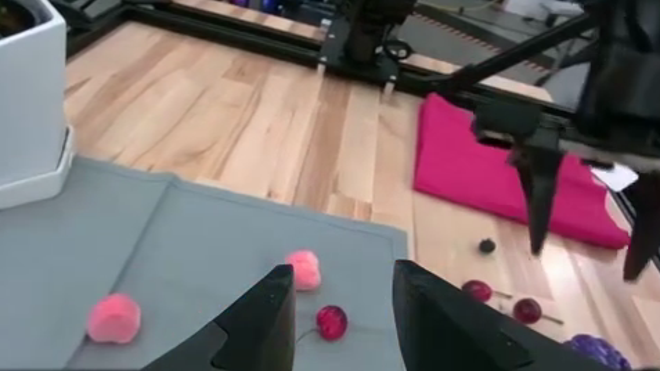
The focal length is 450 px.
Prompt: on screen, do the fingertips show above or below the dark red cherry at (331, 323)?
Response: above

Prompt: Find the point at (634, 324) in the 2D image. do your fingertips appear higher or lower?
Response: higher

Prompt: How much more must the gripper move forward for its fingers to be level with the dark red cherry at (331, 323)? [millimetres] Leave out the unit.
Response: 178

